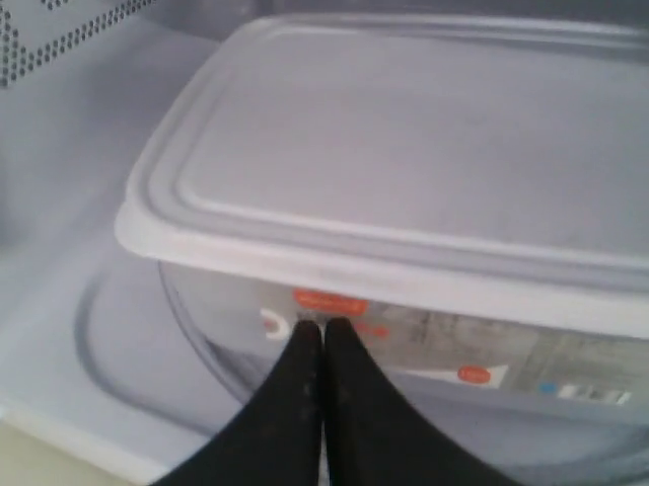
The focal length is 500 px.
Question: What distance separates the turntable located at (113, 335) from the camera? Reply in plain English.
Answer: The depth of the turntable located at (113, 335) is 0.180 m.

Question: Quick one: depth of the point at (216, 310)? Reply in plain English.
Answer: From the viewpoint of this photo, the point at (216, 310) is 0.133 m away.

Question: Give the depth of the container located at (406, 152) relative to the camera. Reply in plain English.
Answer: The container located at (406, 152) appears at a camera distance of 0.144 m.

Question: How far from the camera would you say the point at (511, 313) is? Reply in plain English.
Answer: The z-distance from the camera to the point at (511, 313) is 0.104 m.

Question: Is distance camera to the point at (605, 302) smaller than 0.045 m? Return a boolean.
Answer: false

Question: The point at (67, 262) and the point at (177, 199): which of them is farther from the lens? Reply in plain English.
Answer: Of the point at (67, 262) and the point at (177, 199), the one with the larger depth is the point at (67, 262).

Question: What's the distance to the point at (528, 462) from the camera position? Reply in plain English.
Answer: The point at (528, 462) lies at roughly 0.141 m from the camera.

